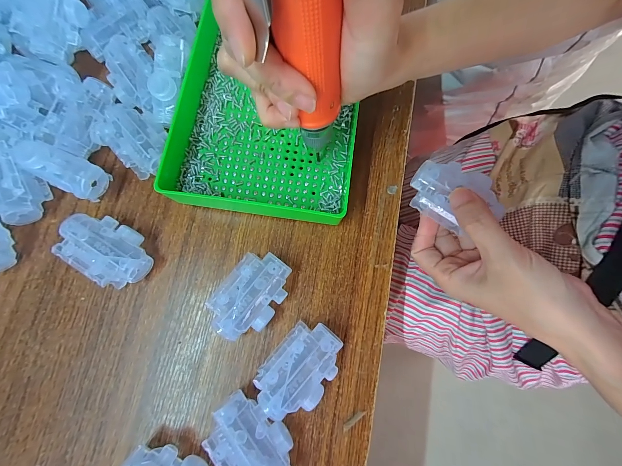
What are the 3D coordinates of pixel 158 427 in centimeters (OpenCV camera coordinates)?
(-11.7, 14.9, 21.4)

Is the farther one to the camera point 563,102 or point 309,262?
point 563,102

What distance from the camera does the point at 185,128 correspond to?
0.245m

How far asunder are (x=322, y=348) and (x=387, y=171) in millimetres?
163

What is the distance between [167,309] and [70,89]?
0.685 ft

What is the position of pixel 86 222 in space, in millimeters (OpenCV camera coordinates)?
(-180, -9, 223)

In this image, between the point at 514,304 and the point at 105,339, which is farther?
the point at 105,339

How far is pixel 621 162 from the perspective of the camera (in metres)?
0.266

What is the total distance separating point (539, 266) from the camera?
0.178 metres

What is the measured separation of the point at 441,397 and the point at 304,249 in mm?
847

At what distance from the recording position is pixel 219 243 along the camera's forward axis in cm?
24.3

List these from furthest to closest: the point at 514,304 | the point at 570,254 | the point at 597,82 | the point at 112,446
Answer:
the point at 597,82 → the point at 570,254 → the point at 112,446 → the point at 514,304

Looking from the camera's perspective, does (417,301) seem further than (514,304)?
Yes

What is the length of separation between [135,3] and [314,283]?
313mm

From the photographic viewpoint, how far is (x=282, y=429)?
203 mm

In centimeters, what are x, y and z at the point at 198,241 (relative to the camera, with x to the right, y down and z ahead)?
(-9.8, 0.7, 24.3)

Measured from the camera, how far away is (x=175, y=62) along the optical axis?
230 millimetres

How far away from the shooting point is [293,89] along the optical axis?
14.3 cm

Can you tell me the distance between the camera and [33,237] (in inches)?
9.56

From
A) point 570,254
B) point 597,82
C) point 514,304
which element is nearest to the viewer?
point 514,304

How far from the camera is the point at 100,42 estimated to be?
261 millimetres

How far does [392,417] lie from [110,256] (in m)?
0.817

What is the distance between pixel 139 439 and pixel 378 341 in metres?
0.197
